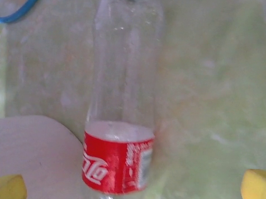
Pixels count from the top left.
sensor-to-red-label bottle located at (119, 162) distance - 6.7 inches
